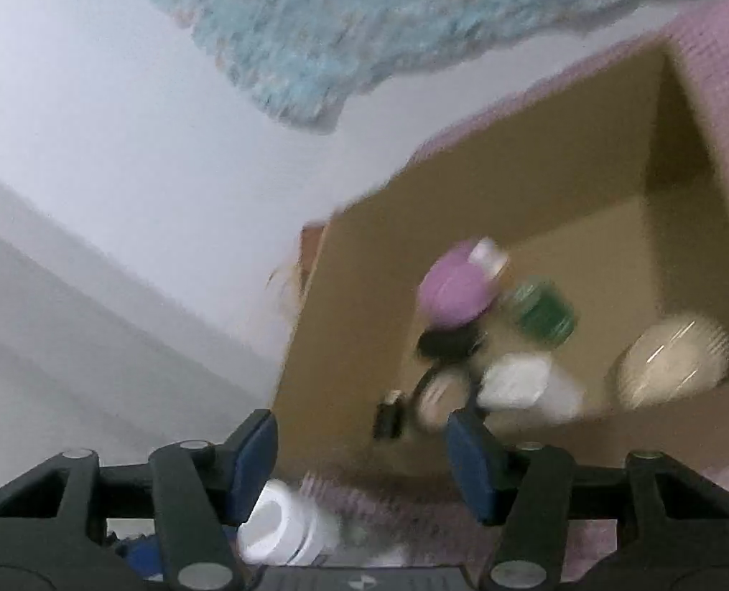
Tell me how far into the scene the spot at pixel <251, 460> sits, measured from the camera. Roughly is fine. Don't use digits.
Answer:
one hundred three millimetres
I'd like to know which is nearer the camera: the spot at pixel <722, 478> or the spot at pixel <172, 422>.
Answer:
the spot at pixel <722, 478>
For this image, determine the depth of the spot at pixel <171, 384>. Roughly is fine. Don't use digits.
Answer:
one thousand one hundred sixty-two millimetres
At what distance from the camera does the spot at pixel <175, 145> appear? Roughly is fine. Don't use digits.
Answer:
nine hundred fifty-nine millimetres
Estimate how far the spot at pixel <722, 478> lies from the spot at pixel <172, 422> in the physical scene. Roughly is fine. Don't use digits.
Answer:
one thousand one hundred forty-seven millimetres
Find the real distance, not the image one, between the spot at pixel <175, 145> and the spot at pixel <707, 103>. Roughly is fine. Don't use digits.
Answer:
nine hundred millimetres
